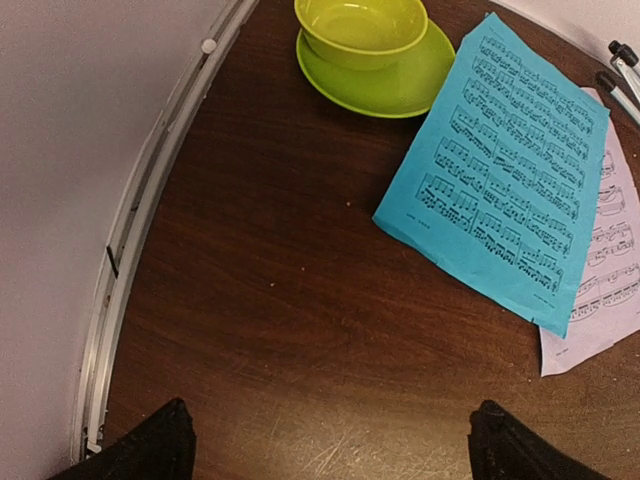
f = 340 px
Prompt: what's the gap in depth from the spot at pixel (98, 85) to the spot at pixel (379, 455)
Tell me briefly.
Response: Looks like 41 mm.

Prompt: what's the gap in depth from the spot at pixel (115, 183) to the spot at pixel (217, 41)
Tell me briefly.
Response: Looks like 48 mm.

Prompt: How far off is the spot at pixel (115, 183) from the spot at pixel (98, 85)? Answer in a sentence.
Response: They're about 97 mm apart.

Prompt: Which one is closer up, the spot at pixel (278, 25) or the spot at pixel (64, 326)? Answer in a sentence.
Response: That's the spot at pixel (64, 326).

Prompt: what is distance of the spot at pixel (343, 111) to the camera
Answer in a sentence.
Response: I'd say 275 mm.

